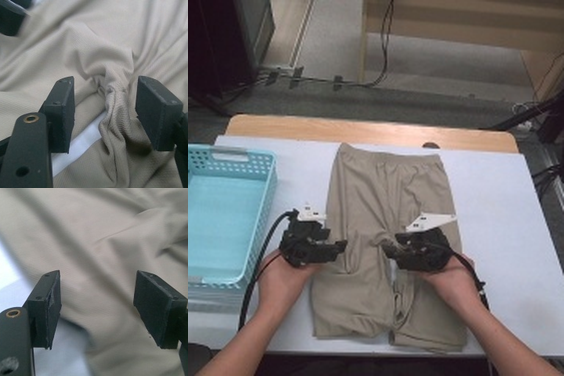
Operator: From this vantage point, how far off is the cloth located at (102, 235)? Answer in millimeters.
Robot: 148 mm.
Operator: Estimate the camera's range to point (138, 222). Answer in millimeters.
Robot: 167 mm.
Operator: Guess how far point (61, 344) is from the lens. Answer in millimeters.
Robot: 106 mm.
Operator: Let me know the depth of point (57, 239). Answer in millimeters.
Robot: 130 mm.
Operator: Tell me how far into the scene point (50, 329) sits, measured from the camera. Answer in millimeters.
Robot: 77 mm.
